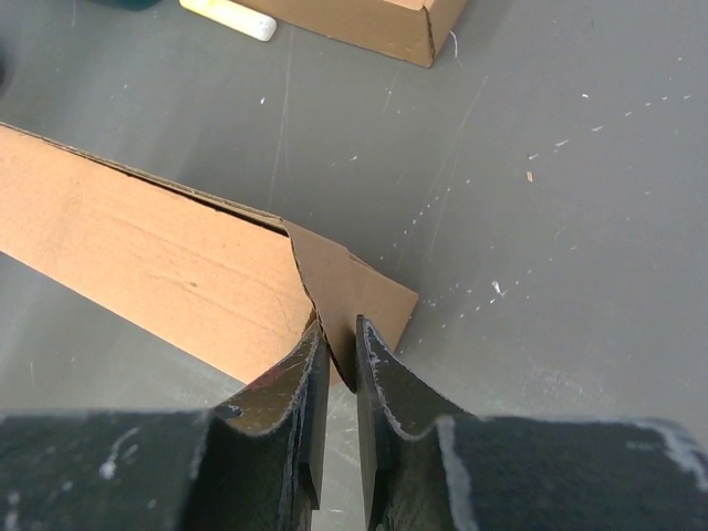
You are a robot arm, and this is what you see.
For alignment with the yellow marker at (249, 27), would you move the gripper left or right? Left.
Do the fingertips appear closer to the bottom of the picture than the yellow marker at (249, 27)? Yes.
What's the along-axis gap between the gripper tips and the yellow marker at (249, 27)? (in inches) 14.4 inches.
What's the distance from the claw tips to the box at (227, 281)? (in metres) 0.059 metres.
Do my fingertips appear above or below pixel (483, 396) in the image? Above.
